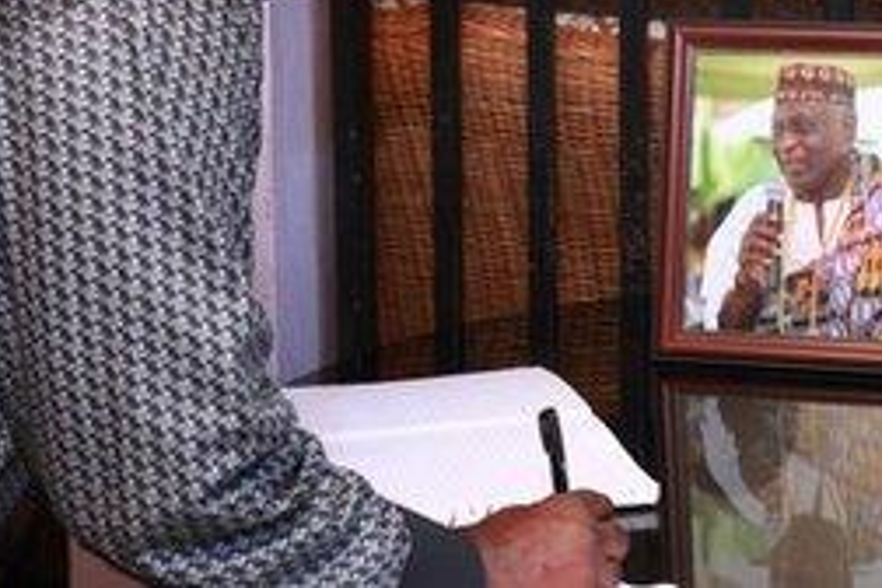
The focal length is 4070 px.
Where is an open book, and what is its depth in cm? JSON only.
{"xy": [467, 442], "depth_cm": 364.3}
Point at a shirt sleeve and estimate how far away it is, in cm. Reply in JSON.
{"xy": [141, 250], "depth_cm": 277.4}
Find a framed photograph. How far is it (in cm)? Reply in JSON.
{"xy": [862, 197], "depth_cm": 382.2}
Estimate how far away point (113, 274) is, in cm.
277.3
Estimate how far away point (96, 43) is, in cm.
275.5
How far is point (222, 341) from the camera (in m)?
2.807
